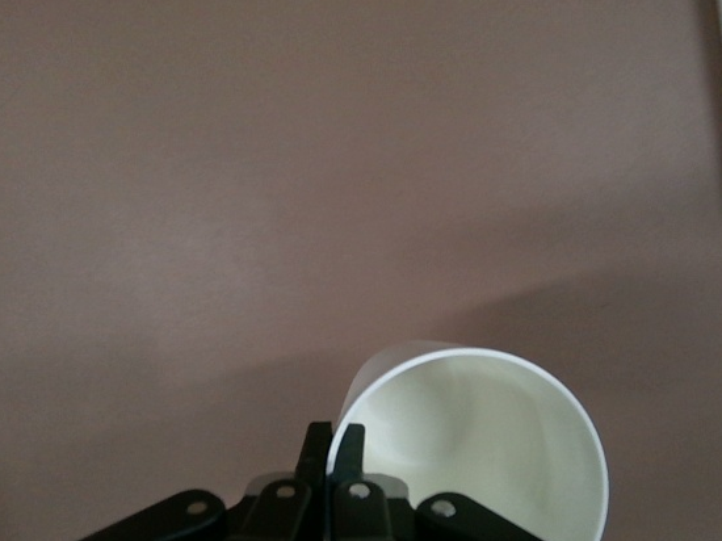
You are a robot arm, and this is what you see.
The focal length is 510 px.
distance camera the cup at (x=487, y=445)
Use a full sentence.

From the viewpoint of this photo, the cup at (x=487, y=445) is 0.201 metres away.

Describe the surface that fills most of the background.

A plain, smooth brownish surface

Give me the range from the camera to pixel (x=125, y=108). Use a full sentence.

Relative to the camera, pixel (x=125, y=108) sits at a depth of 0.322 metres.

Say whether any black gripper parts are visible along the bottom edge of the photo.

Yes, black gripper parts are visible along the bottom edge.

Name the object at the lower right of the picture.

It is a white cup.

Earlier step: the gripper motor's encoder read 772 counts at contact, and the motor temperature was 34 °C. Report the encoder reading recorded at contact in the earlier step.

The encoder read 772 counts at contact.

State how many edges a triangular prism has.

Nine edges

